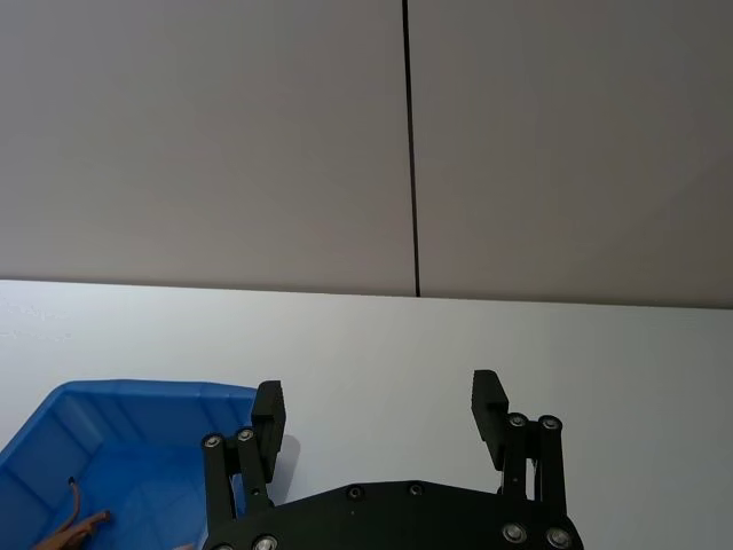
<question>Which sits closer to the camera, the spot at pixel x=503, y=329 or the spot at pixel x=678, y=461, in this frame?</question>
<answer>the spot at pixel x=678, y=461</answer>
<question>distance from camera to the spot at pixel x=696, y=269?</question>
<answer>16.7 inches</answer>
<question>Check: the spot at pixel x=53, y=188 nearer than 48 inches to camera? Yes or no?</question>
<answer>yes</answer>
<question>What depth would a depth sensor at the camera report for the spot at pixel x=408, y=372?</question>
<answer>16.7 inches</answer>
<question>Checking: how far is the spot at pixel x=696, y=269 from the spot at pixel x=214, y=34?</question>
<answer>19.4 inches</answer>
